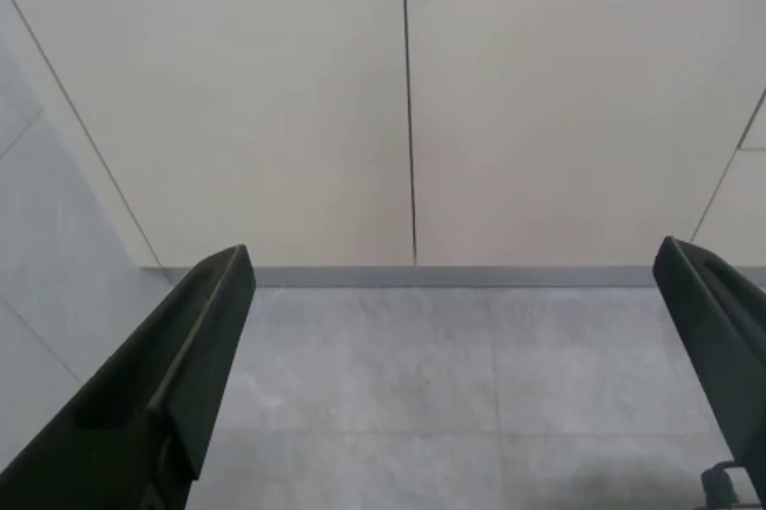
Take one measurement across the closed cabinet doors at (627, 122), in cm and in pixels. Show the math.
Actual span ≈ 42.6 cm
Edges: (412, 122), (748, 122)
Span in the image = 748 - 412 = 336 px
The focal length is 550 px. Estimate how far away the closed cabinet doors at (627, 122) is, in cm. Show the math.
Depth = focal length · actual span / span in the image = 550 · 42.6 / 336 = 69.7 cm
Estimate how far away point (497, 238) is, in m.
0.87
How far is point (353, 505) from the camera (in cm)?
79.8
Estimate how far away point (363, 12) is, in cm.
59.4
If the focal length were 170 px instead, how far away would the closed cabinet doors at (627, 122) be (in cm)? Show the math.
Depth = focal length · actual span / span in the image = 170 · 42.6 / 336 = 21.6 cm
